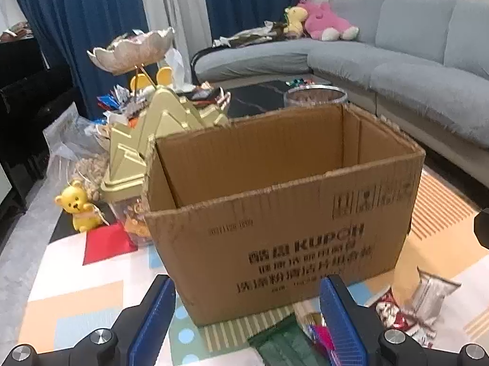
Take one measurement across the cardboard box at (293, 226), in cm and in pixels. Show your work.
Physical size: about 20.7 cm
Edge pixels: (268, 113), (310, 297)
Size in the image = sqrt((310 - 268)^2 + (297 - 113)^2) = 189 px
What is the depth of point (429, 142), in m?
1.01
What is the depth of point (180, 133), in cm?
31.2
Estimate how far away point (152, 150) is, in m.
0.29
